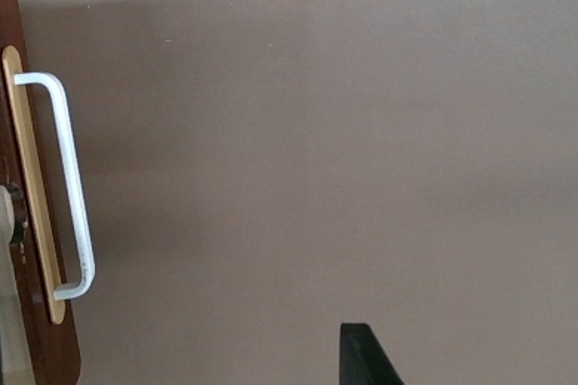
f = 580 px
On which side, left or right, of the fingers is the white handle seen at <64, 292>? Left, that's it.
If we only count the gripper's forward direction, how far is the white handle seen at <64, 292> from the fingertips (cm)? 24.8 cm ahead.
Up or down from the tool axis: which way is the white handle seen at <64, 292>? Go down.
